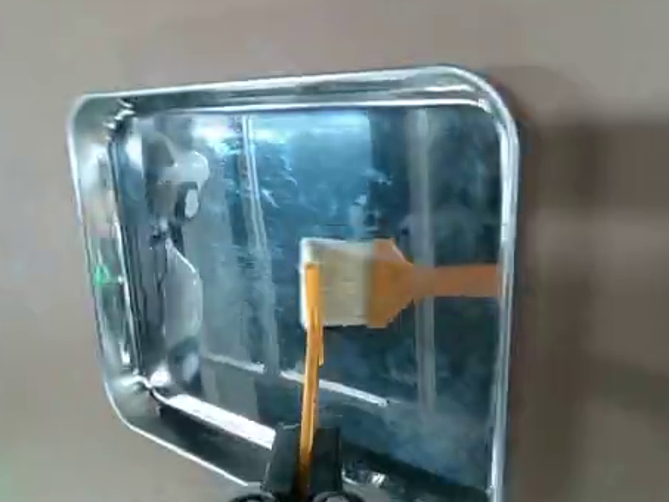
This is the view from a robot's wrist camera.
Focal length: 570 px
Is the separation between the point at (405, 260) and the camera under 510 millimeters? yep
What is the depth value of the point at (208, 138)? about 293 millimeters
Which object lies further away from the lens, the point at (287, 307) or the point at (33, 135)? the point at (33, 135)
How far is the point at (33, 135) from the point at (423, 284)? about 315 millimeters
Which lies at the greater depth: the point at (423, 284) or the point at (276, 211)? the point at (276, 211)
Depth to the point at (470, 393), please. about 230 millimeters
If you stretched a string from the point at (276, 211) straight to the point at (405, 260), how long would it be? about 74 millimeters
